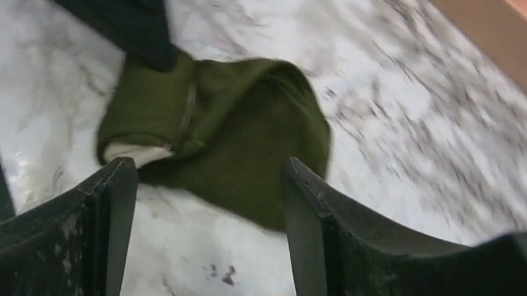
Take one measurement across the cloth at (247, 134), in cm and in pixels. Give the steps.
True size ≈ 13.0 cm
Edges: (118, 86), (326, 163)
Apparent size = √((326 − 118)² + (163 − 86)²) = 222 px
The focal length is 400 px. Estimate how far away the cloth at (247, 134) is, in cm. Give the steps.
Depth = focal length × true size ÷ apparent size = 400 × 13.0 ÷ 222 = 23.4 cm
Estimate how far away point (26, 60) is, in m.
0.27
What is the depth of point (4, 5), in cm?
28.8
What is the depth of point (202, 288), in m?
0.21
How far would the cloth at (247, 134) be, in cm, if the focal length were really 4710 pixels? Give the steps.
Depth = focal length × true size ÷ apparent size = 4710 × 13.0 ÷ 222 = 275.8 cm
